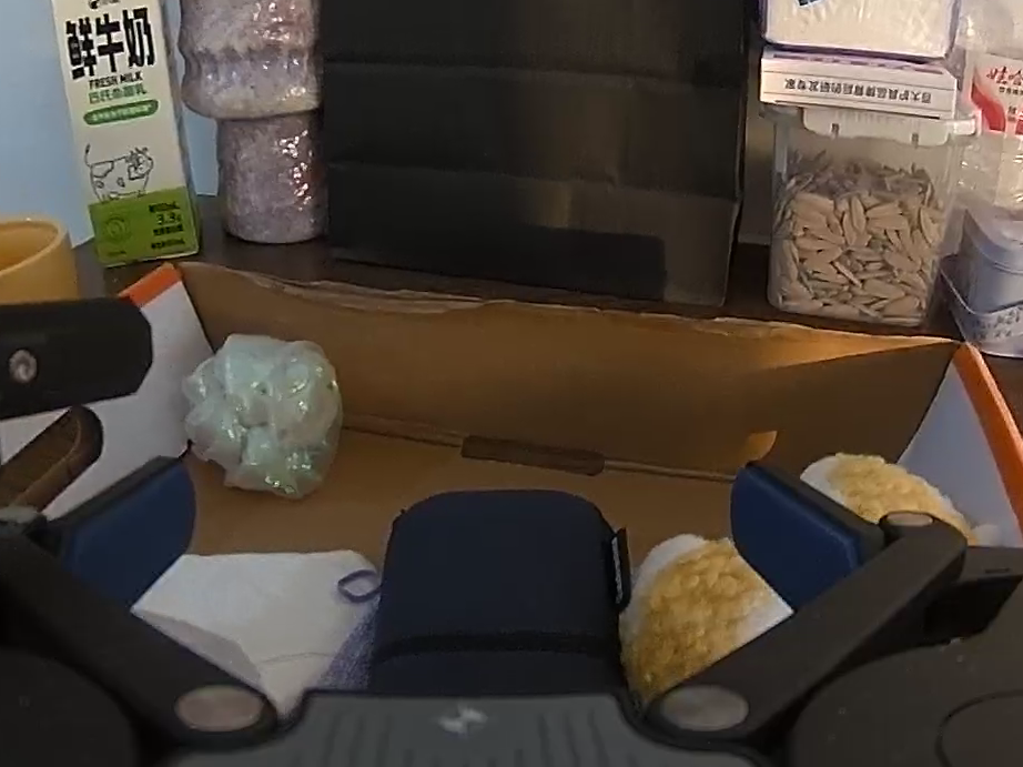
**Question:** For the box at <575, 349> to reach the location of the ball at <264, 415>, what distances along the camera's left/right, up/down and forward/back are needed? In cm, please.
**Answer:** left 11.5 centimetres / down 2.5 centimetres / back 0.8 centimetres

**Question:** Is the ball at <264, 415> narrow enough for a parallel gripper with a 4 centimetres stroke? Answer yes or no.
**Answer:** no

